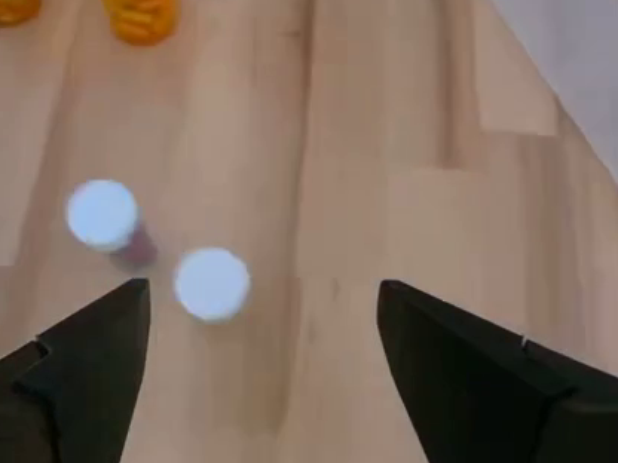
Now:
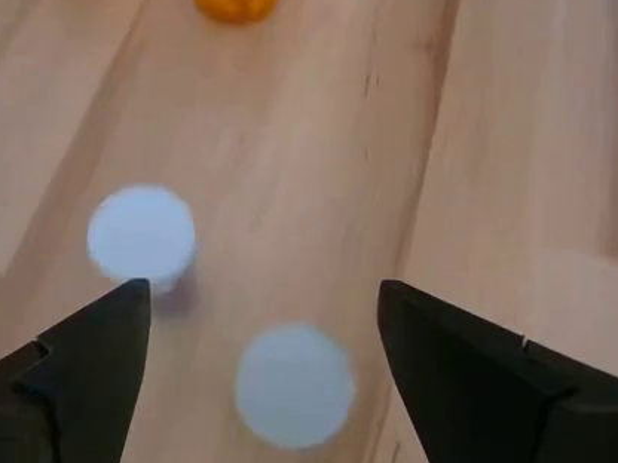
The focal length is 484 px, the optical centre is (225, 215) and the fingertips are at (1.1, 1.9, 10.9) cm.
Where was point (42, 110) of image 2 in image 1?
[13, 139]
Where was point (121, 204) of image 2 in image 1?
[86, 195]
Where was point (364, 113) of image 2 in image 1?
[255, 95]
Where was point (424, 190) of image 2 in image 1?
[307, 144]
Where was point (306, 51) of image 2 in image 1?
[205, 55]
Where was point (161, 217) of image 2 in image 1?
[113, 199]
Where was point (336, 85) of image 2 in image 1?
[231, 77]
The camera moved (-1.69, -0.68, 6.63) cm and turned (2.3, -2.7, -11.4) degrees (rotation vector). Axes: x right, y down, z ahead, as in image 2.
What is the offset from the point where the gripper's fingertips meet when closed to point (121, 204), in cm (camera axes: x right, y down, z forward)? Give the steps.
In image 1: (86, 195)
Lens distortion: small
Corrected for the turn = (86, 195) rotated by (-2.3, 2.7, 11.4) degrees = (115, 190)
Parallax in y = 190 - 204 = -14 px
Pixels from centre = 190 - 215 = -25 px
Depth = (focal length × move down - pixels from centre × move ahead) / parallax = (484 × (-0.68) - (-25) × 6.63) / (-14) = (-329.12 - (-165.75)) / (-14) = -163.37 / (-14) = 11.7 cm
Right of the camera = (x - centre x) × depth / focal length = (121 - 225) × 11.7 / 484 = -2.5 cm
Down from the camera = (y - centre y) × depth / focal length = (204 - 215) × 11.7 / 484 = -0.3 cm
From the fingertips = (right, down, depth) - fingertips = (-2.5, -0.3, 11.7) - (1.1, 1.9, 10.9) = (-3.6, -2.2, 0.8) cm
Would the fingertips close on that exact spot? maybe
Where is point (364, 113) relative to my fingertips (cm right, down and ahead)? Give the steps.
In image 1: (255, 95)
Lens distortion: small
Corrected for the turn = (255, 95) rotated by (-2.3, 2.7, 11.4) degrees = (299, 125)
Parallax in x = 299 - 364 = -65 px
Pixels from centre = 299 - 225 = 74 px
Depth = (focal length × move right - pixels from centre × move ahead) / parallax = (484 × (-1.69) - 74 × 6.63) / (-65) = (-817.96 - 490.62) / (-65) = -1308.58 / (-65) = 20.1 cm
Right of the camera = (x - centre x) × depth / focal length = (364 - 225) × 20.1 / 484 = 5.8 cm
Down from the camera = (y - centre y) × depth / focal length = (113 - 215) × 20.1 / 484 = -4.2 cm
From the fingertips = (right, down, depth) - fingertips = (5.8, -4.2, 20.1) - (1.1, 1.9, 10.9) = (4.7, -6.1, 9.2) cm
Would the fingertips close on that exact spot? no
